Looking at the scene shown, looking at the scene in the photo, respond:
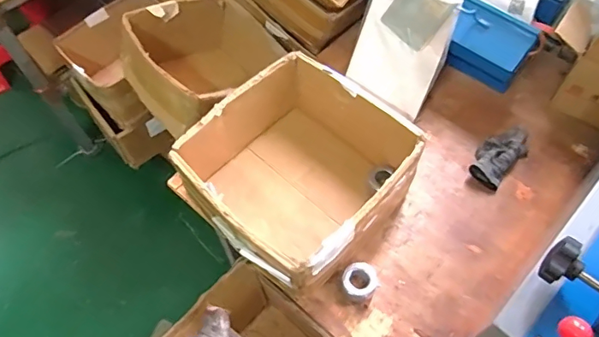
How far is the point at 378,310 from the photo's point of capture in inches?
32.43

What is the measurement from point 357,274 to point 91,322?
39.46 inches

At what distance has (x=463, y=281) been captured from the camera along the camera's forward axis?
0.864 metres

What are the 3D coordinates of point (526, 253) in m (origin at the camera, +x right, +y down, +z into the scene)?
(0.396, 0.148, 0.831)

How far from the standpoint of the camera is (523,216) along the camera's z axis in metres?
0.896

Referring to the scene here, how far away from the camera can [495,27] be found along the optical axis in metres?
0.911

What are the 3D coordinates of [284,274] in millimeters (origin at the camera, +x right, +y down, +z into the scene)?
(-23, 163, 731)

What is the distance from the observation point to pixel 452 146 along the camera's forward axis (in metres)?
0.985

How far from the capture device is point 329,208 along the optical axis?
908 mm

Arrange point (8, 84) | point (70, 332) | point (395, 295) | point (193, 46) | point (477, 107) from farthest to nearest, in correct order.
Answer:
point (8, 84)
point (70, 332)
point (193, 46)
point (477, 107)
point (395, 295)

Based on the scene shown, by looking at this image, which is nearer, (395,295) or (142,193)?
(395,295)

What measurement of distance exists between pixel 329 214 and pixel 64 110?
4.568 feet

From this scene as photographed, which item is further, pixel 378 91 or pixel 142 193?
pixel 142 193

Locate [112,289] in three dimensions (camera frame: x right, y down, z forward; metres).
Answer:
(-0.592, 0.384, 1.511)

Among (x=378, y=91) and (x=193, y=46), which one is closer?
(x=378, y=91)

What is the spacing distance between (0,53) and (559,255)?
79.25 inches

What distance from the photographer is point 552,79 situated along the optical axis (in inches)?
40.89

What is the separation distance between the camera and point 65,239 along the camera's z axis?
162.6cm

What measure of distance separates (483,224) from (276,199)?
398 millimetres

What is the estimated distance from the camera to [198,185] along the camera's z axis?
0.759m

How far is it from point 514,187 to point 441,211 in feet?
0.496

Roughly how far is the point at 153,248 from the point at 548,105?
3.993 ft

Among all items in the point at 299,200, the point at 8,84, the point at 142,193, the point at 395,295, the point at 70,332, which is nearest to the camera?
the point at 395,295
